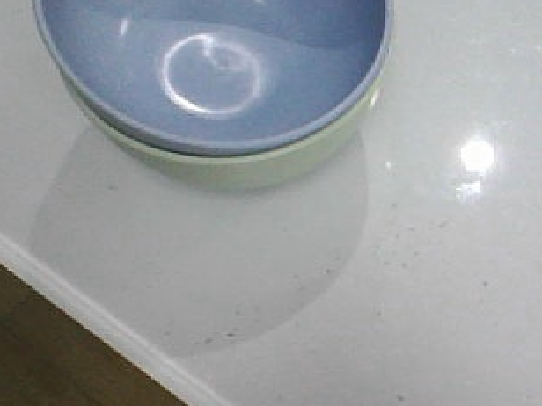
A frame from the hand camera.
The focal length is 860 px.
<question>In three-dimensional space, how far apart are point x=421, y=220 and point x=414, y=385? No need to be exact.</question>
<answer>3 inches</answer>
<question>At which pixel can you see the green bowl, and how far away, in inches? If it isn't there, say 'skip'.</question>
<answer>x=254, y=167, 13 inches</answer>
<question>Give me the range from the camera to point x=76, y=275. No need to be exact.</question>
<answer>14 inches</answer>
